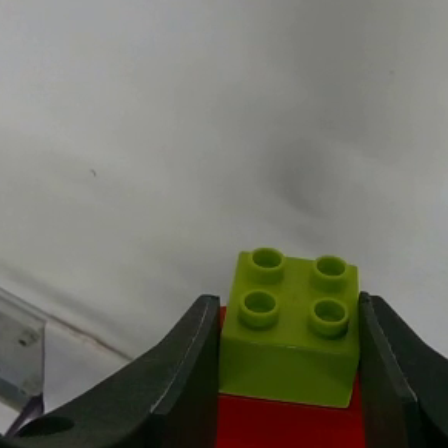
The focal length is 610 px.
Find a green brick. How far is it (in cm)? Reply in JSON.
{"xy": [288, 350], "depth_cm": 13.7}
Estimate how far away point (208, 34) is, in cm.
25.4
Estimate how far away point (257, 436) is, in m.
0.155
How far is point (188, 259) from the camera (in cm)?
32.9
